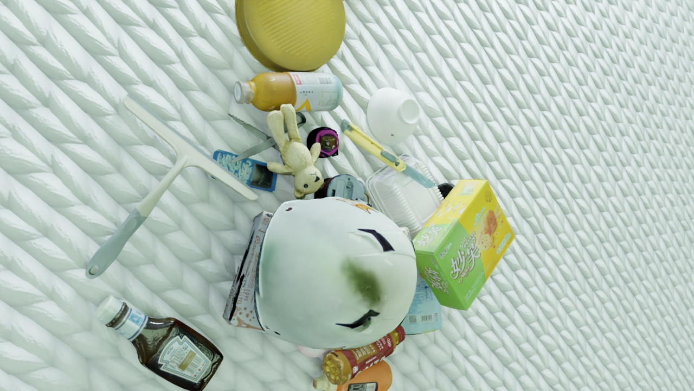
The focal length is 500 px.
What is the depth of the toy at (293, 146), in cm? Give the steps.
Endpoints: (266, 116), (318, 189)
Real span: about 14.8 cm
Span in the image = sqrt((318 - 266)^2 + (189 - 116)^2) = 90 px
Distance from the camera = focal length * real span / span in the image = 500 * 14.8 / 90 = 82.2 cm
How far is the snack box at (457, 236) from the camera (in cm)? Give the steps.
Endpoints: (496, 197), (429, 286)
Real span: about 21.6 cm
Span in the image = sqrt((496 - 429)^2 + (286 - 197)^2) = 111 px
Distance from the camera = focal length * real span / span in the image = 500 * 21.6 / 111 = 97.3 cm
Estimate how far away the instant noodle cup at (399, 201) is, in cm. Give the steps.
Endpoints: (375, 171), (431, 216)
Real span: about 14.1 cm
Span in the image = sqrt((431 - 375)^2 + (216 - 171)^2) = 72 px
Distance from the camera = focal length * real span / span in the image = 500 * 14.1 / 72 = 97.9 cm
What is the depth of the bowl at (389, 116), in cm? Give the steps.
Endpoints: (392, 87), (392, 145)
Real span: about 11.4 cm
Span in the image = 145 - 87 = 58 px
Distance from the camera = focal length * real span / span in the image = 500 * 11.4 / 58 = 98.3 cm
